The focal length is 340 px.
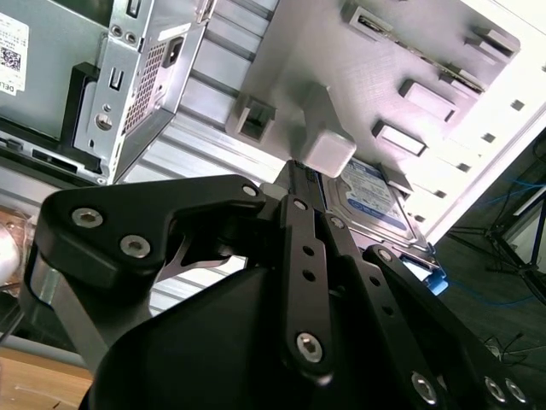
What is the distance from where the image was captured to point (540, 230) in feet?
3.613

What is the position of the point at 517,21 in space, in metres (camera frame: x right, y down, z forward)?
(0.222, -0.164, 0.302)

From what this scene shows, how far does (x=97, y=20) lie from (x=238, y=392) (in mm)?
194

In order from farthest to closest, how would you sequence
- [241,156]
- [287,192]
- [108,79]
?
1. [241,156]
2. [108,79]
3. [287,192]

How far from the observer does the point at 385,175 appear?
1.166 ft

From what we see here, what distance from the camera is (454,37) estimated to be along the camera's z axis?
306 mm

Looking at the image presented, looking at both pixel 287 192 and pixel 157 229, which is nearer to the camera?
pixel 157 229

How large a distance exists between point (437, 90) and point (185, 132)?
0.264m

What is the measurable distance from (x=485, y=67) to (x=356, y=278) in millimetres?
325

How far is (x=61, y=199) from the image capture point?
0.075 metres

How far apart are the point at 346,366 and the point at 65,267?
6.4 cm

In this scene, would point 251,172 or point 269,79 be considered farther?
point 251,172

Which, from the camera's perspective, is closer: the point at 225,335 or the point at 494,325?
the point at 225,335

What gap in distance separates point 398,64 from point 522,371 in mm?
2306

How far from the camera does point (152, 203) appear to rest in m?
0.088

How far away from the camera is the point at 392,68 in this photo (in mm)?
323

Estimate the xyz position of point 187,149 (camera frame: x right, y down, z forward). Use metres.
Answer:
(-0.096, -0.060, 0.382)

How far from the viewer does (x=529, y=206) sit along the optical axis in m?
1.223

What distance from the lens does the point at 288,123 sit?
1.169 ft

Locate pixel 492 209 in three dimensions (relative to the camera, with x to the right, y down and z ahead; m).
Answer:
(0.886, 0.026, 1.345)

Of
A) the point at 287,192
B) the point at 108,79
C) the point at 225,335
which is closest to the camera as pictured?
the point at 225,335

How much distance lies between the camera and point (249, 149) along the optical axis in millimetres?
380

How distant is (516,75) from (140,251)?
39.5 cm
